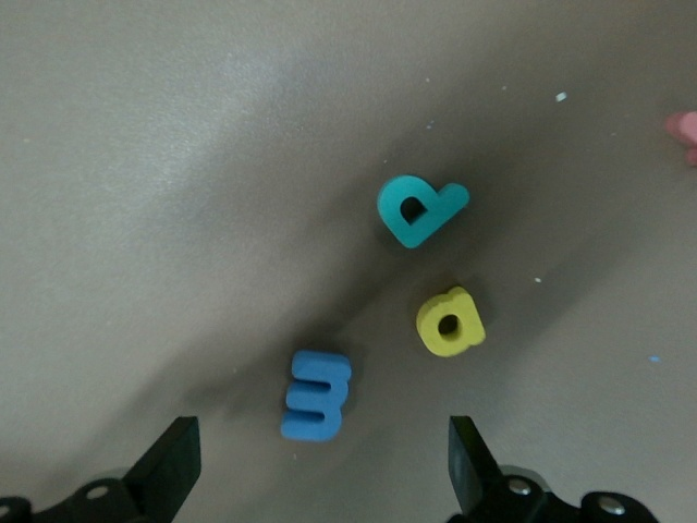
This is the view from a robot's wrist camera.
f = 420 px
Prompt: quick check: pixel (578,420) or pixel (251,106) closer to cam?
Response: pixel (251,106)

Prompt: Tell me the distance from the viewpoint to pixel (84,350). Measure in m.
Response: 0.161

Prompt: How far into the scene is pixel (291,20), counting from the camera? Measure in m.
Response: 0.144

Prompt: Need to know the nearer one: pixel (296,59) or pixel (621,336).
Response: pixel (296,59)

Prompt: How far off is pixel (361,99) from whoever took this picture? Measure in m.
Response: 0.153

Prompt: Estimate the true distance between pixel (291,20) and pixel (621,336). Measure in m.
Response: 0.191

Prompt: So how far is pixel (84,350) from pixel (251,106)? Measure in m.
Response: 0.112

